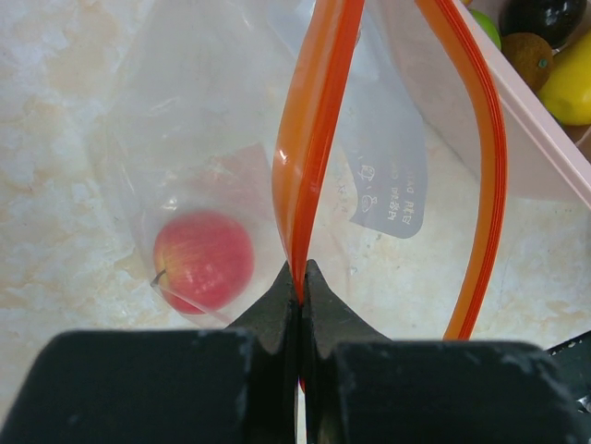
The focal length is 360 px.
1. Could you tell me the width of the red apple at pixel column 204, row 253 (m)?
0.087m
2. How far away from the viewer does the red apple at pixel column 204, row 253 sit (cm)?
32.9cm
